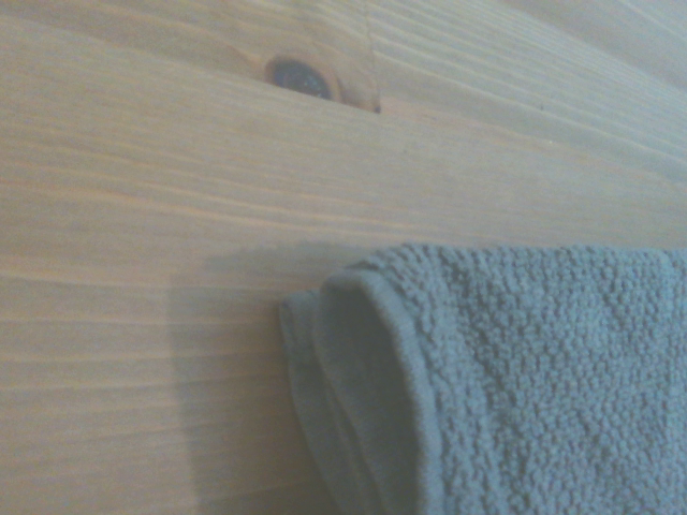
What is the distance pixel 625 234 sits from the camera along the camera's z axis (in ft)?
0.807

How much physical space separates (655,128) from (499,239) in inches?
5.41

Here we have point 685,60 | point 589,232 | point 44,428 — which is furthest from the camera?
point 685,60

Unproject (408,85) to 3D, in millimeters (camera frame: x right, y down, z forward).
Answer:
(19, -50, 191)

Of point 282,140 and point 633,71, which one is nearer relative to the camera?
point 282,140

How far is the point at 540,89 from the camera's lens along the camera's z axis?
23.7 cm

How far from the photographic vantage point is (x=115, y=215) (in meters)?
0.124

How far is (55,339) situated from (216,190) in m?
0.045

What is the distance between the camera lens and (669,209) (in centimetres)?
27.4

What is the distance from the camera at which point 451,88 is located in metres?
0.204

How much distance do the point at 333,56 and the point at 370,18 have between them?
23 mm

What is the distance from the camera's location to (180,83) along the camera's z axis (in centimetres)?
14.1

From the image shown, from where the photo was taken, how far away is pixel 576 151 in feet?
0.792

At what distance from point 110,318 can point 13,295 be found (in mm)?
16

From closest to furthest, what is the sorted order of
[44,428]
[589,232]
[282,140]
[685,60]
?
[44,428] → [282,140] → [589,232] → [685,60]

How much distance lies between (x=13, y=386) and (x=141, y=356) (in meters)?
0.022

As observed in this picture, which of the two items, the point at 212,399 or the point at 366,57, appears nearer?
the point at 212,399

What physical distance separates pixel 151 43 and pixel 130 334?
62mm

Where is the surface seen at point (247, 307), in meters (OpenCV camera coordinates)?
(-0.020, 0.010, 0.137)

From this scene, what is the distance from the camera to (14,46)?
12.0 cm

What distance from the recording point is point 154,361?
121 mm

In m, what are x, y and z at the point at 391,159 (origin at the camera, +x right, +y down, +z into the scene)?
(0.013, -0.027, 0.177)

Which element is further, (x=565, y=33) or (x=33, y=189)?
(x=565, y=33)
